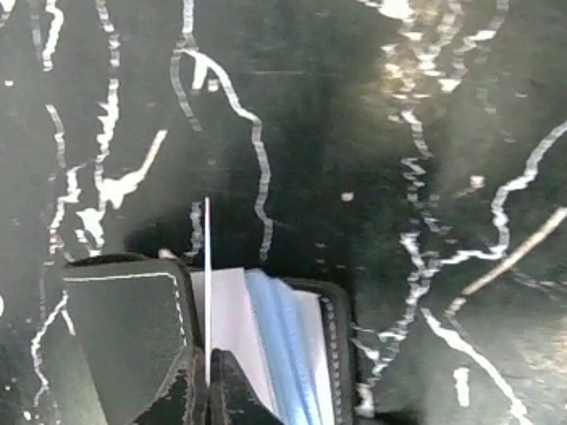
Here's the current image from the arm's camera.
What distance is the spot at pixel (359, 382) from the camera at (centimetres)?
17.1
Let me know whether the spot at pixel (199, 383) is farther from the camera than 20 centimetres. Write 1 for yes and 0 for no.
0
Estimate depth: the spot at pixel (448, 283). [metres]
0.150
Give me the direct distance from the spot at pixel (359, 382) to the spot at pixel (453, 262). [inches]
1.8
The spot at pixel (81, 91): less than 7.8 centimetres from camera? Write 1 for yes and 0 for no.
0
